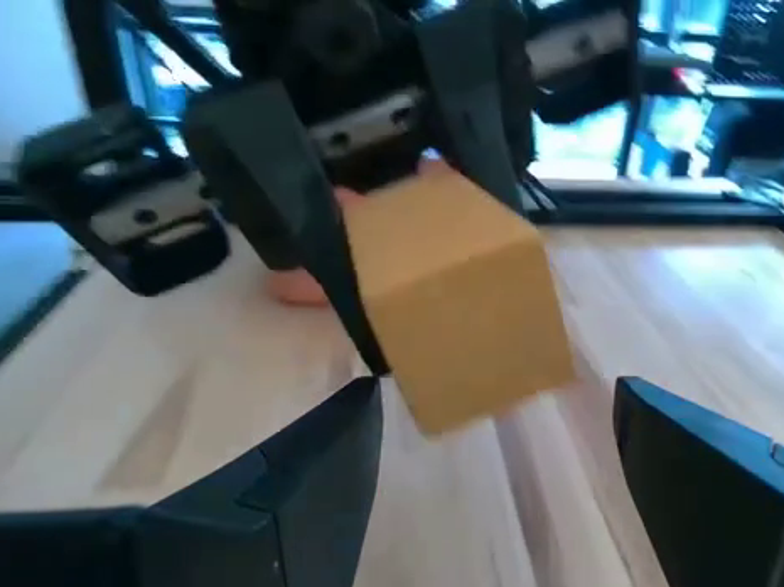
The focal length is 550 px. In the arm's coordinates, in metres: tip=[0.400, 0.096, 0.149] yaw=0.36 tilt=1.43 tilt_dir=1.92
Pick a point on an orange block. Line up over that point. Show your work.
Orange block: at (459, 296)
Going straight down, the gripper lands at: (505, 399)
Offset right in the image ≈ -0.010 m
Offset up in the image ≈ -0.013 m, ignoring height (the point only appears above the landing spot because of the viewpoint)
Image right, in the arm's axes = (cos(yaw), sin(yaw)) = (cos(0.36), sin(0.36)) = (0.936, 0.352)
Image up, in the arm's axes = (-sin(yaw), cos(yaw)) = (-0.352, 0.936)
Move = offset right × image right + offset up × image up = -0.010 × (0.936, 0.352) + (-0.013) × (-0.352, 0.936) = (-0.005, -0.016) m
New position = tip + move = (0.400, 0.096) + (-0.005, -0.016) = (0.395, 0.080) m
Distance to move = √((-0.005)² + (-0.016)²) = 0.017 m
Lined up to begin with (within 0.02 m)? 0.017 < 0.02, so yes
